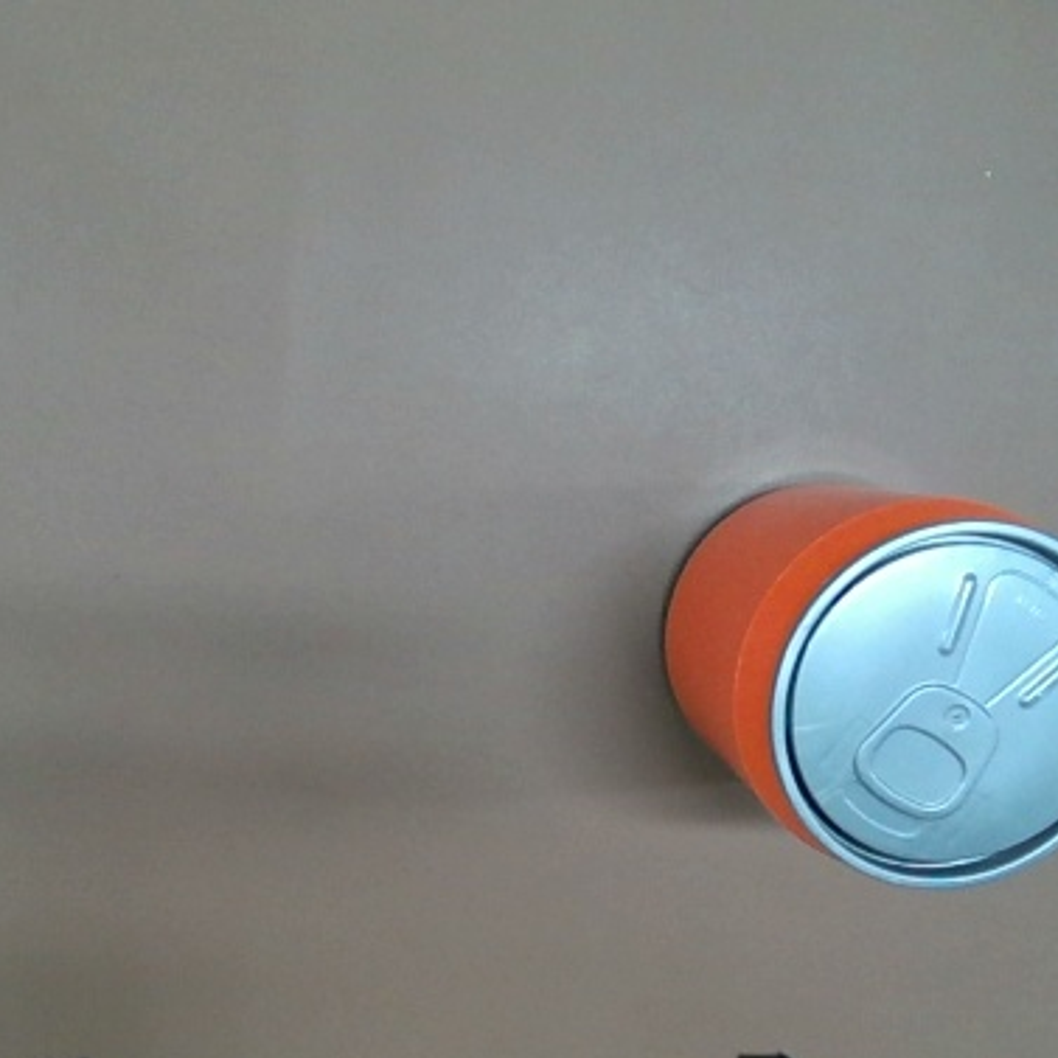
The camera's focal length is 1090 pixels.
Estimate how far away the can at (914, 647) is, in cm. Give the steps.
Real size ~ 16.4 cm
Edges: (810, 843), (990, 507)
Apparent size = sqrt((990 - 810)**2 + (843 - 507)**2) = 381 px
Distance = focal length * real size / apparent size = 1090 * 16.4 / 381 = 46.9 cm
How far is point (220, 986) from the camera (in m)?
0.718
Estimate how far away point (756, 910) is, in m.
0.711
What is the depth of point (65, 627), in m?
0.664
